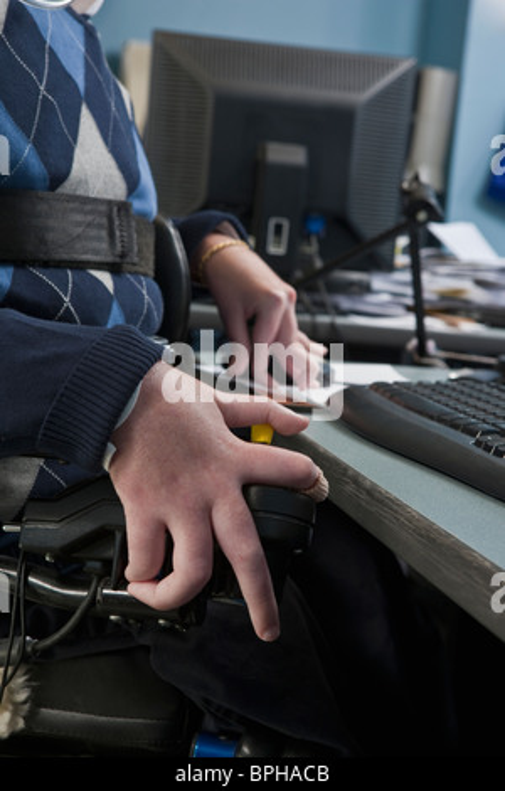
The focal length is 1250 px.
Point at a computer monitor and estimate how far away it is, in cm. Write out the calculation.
Pixel: (280, 142)
Edges: (152, 95), (398, 185)
Apparent size = √((398 − 152)² + (185 − 95)²) = 262 px
Real size ≈ 40.0 cm
Distance from the camera = focal length × real size ÷ apparent size = 1250 × 40.0 ÷ 262 = 190.8 cm
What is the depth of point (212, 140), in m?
1.901
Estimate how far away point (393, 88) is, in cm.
193.1
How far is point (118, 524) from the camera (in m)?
0.804
